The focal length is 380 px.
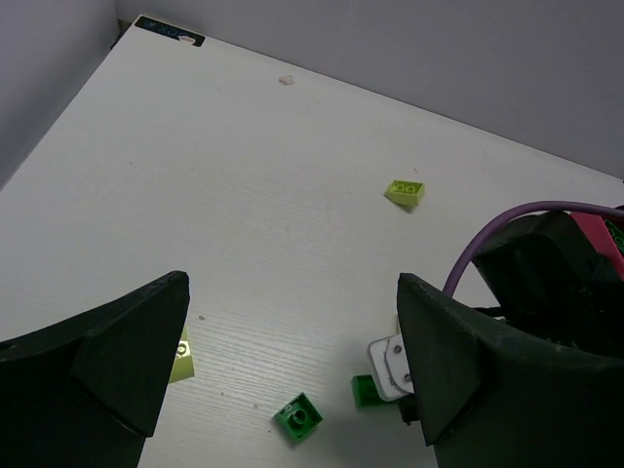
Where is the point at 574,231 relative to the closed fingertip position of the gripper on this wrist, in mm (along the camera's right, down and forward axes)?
(189, -21, 108)

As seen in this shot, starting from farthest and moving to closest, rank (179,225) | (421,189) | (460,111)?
(460,111) > (421,189) > (179,225)

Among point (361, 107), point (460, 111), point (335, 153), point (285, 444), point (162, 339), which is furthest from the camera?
point (460, 111)

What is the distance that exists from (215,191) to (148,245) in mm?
112

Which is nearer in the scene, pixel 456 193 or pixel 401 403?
pixel 401 403

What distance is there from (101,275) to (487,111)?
0.689m

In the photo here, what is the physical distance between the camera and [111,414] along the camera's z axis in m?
0.092

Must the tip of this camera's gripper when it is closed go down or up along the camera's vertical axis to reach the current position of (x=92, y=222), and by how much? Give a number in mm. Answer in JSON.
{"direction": "up", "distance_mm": 34}

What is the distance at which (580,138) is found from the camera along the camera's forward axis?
2.384 ft

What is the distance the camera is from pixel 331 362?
1.365 feet

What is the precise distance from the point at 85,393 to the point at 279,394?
32.8 centimetres

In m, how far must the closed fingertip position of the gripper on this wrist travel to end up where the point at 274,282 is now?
0.303

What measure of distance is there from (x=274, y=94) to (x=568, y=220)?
488 mm

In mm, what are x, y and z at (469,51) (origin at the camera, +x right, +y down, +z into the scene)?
(271, -306, 623)

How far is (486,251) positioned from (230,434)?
0.908 ft

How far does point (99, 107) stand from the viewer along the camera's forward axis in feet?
1.696

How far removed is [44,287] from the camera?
1.244 ft

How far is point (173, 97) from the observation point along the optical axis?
562 mm

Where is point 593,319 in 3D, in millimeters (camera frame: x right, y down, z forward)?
(181, 51, 237)

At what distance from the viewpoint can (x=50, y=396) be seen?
7.0 cm

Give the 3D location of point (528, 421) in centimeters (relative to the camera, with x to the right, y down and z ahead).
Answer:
(3.7, 3.0, 6.2)

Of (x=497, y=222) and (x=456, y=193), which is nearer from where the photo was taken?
(x=497, y=222)

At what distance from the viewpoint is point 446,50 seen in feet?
2.055

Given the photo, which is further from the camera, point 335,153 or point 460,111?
point 460,111

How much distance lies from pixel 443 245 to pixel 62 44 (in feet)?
1.983

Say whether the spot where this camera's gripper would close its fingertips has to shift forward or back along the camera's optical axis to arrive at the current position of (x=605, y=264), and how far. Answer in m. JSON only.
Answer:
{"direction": "forward", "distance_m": 0.111}

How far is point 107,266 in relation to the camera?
40.7 centimetres
